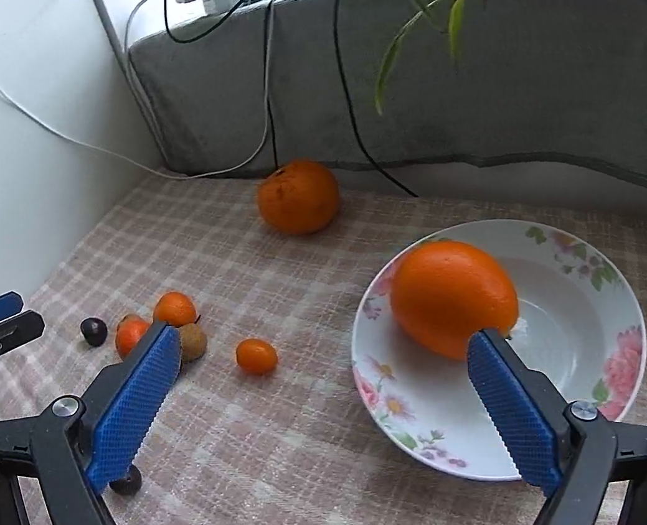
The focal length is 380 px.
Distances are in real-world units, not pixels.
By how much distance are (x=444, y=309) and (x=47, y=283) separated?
47.4 cm

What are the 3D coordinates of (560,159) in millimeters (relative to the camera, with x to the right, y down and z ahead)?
(203, -83, 273)

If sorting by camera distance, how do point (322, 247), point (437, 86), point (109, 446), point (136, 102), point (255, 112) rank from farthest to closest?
point (136, 102) → point (255, 112) → point (322, 247) → point (437, 86) → point (109, 446)

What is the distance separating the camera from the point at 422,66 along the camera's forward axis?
27.9 centimetres

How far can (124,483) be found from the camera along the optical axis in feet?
0.634

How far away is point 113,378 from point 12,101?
18.00 inches

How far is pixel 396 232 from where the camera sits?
1.071ft

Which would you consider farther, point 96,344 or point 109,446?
point 96,344

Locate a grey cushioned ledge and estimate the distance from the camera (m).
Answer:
(443, 91), 0.287 m

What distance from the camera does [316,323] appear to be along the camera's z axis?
0.276 metres

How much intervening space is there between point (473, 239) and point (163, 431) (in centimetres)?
25.8

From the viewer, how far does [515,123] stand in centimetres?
27.5

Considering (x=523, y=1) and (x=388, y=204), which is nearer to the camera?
(x=523, y=1)

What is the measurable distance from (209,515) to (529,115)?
36.7 cm

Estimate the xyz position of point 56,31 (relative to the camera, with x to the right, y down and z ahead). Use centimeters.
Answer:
(-34.8, -28.8, 33.8)

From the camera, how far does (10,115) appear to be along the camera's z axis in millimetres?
324

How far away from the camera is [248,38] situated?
0.326m

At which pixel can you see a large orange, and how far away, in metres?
(451, 294), 0.192 metres

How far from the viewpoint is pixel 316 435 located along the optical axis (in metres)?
0.217

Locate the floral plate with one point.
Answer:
(623, 328)
